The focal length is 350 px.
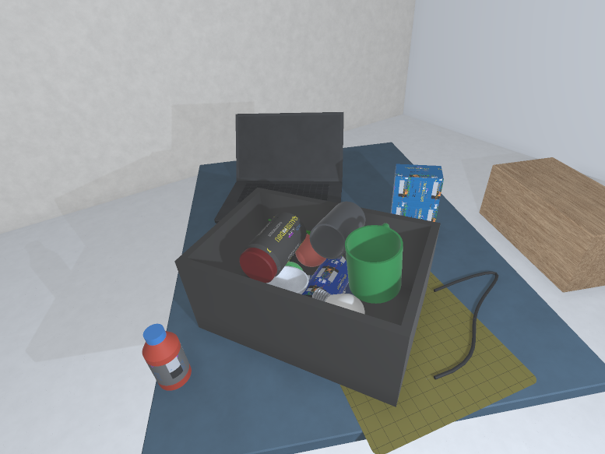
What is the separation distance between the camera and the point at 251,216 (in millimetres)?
730

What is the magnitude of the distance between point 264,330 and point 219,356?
113 millimetres

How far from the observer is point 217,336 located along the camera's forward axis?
64.8 centimetres

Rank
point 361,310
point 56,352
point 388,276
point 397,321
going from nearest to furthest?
point 388,276, point 361,310, point 397,321, point 56,352

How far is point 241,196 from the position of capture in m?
1.040

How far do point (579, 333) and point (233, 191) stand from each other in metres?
1.503

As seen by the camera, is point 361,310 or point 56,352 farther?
point 56,352

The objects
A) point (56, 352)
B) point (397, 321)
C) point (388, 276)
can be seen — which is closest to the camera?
point (388, 276)

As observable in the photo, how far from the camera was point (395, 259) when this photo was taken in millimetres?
486

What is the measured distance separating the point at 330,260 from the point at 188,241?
1.351 ft

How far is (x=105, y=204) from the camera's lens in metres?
2.524

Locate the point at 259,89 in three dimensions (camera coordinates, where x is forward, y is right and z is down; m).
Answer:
(2.752, -0.340, -1.094)

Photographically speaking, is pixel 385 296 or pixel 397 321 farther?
pixel 397 321

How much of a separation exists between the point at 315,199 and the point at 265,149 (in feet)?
1.541

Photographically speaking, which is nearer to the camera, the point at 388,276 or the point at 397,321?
the point at 388,276

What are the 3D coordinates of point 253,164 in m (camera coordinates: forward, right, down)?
(1.114, -0.158, -0.200)

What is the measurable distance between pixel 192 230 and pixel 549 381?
824 millimetres

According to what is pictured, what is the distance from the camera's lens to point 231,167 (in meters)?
1.236

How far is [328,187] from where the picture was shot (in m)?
1.056

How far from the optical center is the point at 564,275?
1576mm

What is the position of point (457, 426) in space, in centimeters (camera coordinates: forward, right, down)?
(116.1, 52.3, 67.2)

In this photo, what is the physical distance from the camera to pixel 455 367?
0.562 metres

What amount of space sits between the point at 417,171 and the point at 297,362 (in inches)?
18.76
